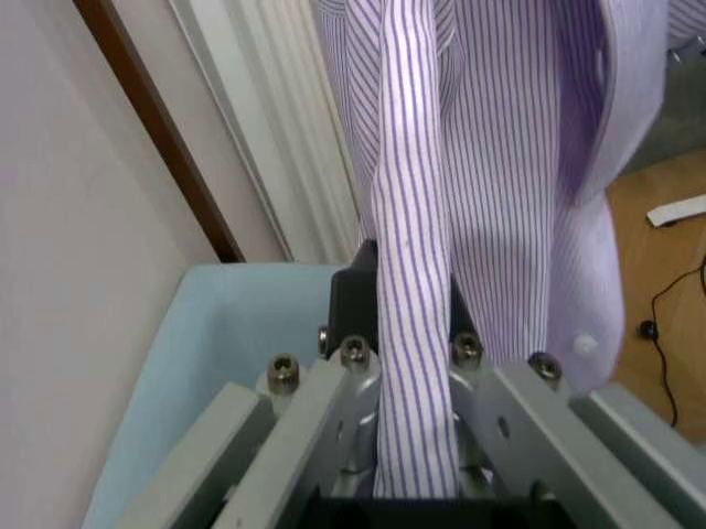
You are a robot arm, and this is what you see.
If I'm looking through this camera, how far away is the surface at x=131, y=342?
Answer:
60.2 centimeters.
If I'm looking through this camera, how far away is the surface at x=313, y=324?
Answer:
70.7 centimeters.
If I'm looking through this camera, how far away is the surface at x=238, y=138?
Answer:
103.8 centimeters.
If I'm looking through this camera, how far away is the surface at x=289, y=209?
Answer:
117.6 centimeters.
